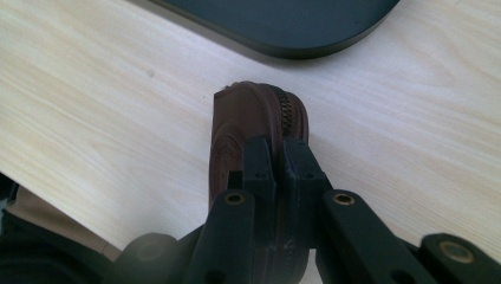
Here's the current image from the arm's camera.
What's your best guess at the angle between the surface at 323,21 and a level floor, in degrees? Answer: 2
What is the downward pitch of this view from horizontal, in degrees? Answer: 79
